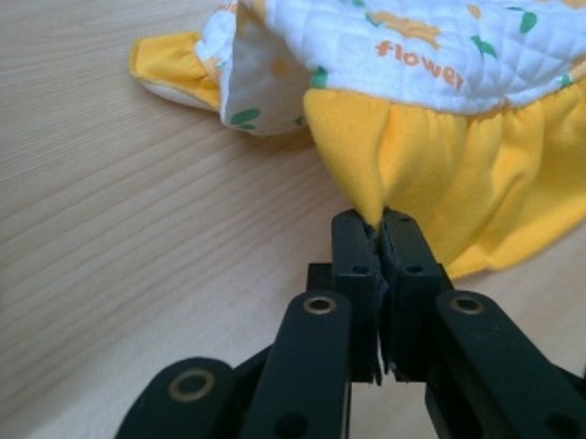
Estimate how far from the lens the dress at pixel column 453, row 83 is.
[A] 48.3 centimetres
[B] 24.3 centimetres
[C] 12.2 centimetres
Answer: C
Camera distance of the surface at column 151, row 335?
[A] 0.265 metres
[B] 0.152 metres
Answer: B
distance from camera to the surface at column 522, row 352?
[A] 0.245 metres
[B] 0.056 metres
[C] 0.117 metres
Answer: B
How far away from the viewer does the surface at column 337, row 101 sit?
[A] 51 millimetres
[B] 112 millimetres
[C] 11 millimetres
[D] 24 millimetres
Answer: B
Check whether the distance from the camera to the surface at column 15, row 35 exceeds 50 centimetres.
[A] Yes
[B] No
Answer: B
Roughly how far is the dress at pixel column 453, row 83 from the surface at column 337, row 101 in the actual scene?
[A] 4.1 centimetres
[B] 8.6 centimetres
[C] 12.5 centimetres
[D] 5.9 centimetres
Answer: A
